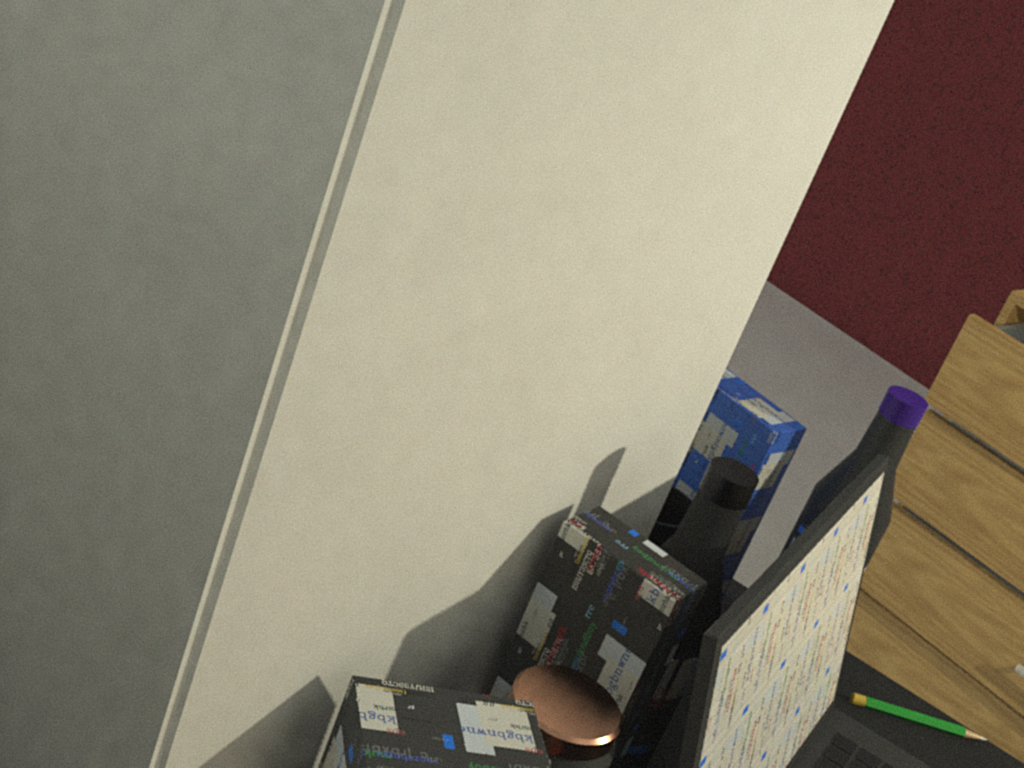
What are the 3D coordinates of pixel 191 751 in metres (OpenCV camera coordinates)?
(-0.139, 0.159, 0.661)

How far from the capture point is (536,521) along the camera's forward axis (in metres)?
0.848

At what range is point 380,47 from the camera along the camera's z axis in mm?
510

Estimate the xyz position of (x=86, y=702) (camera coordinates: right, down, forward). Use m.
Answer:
(-0.185, 0.138, 0.660)

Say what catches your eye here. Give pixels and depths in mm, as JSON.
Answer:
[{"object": "jar", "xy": [571, 715], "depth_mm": 784}, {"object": "box", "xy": [606, 614], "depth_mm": 844}]

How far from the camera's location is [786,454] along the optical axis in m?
1.113

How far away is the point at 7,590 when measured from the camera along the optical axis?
0.676 meters

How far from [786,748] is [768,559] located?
1.780m

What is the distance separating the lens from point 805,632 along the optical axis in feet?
3.115

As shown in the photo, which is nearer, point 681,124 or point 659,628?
point 681,124

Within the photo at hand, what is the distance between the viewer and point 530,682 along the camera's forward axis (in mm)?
797

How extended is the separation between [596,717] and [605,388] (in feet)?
0.573

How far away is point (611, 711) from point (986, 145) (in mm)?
3110

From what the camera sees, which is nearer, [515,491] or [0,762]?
[0,762]

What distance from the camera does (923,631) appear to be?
2051mm

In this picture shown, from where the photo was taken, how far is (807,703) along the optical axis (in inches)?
40.01

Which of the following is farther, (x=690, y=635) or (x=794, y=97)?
(x=690, y=635)

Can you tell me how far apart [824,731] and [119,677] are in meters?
0.591
